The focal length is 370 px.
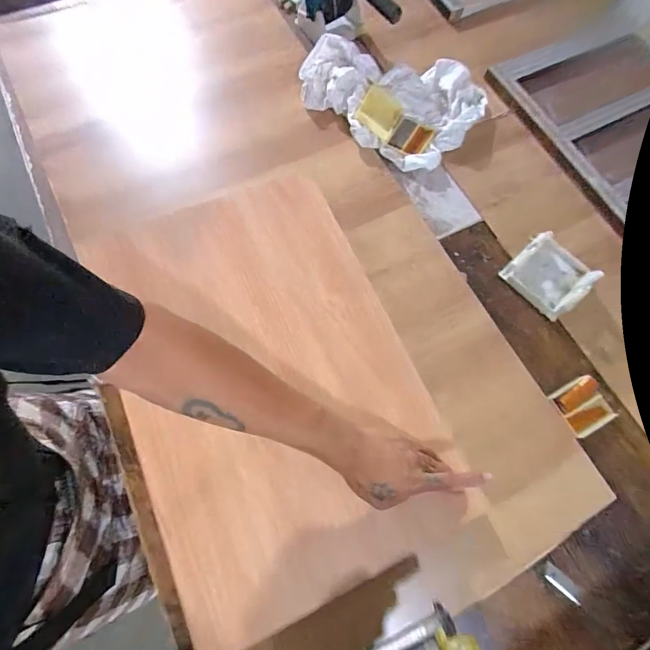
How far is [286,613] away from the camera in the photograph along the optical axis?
417 millimetres

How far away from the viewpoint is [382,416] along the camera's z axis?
50.1 cm

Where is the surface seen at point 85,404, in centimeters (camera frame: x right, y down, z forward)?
(-36.4, 12.0, 55.9)

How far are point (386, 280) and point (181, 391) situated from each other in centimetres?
37.9

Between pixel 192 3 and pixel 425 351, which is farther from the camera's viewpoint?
pixel 192 3

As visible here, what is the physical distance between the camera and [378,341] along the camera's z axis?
1.771ft

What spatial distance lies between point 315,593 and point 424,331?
378mm

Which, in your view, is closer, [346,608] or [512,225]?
[346,608]

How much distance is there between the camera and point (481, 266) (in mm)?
610

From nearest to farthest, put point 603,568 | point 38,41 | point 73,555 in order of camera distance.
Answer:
1. point 73,555
2. point 603,568
3. point 38,41

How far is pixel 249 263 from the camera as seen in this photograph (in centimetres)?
56.8

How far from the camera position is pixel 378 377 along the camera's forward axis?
1.722 ft

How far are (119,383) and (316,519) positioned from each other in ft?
0.972

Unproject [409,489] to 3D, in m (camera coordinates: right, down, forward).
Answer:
(0.092, 0.180, 0.401)

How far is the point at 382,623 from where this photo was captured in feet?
1.433

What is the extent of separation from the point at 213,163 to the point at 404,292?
0.415m

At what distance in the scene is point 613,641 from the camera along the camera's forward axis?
17.57 inches

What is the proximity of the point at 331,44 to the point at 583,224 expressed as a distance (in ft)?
1.774

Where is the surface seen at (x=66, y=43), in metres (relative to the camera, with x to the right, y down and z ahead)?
(-0.544, -0.593, 0.774)

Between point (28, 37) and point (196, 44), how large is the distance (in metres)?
0.326

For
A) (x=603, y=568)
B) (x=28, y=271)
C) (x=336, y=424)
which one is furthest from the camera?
(x=603, y=568)

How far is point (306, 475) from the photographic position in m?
0.480

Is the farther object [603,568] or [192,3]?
[192,3]
